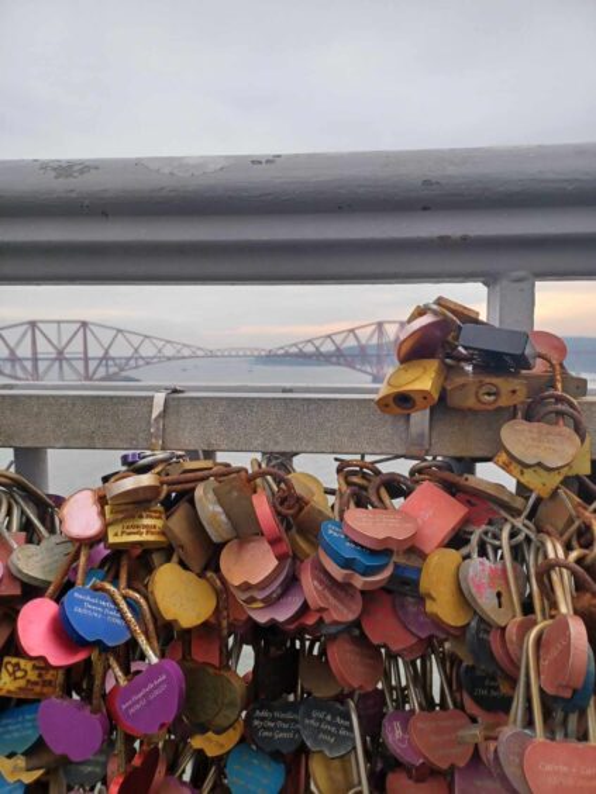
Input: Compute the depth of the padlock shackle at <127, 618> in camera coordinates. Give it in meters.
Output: 0.368 meters
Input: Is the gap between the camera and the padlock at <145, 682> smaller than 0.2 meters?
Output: no
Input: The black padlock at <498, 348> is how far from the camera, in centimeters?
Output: 38.6 centimeters
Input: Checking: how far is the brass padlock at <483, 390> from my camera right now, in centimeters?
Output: 41.2 centimeters
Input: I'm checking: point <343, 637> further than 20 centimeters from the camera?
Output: yes
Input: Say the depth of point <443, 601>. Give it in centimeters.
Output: 37.0 centimeters
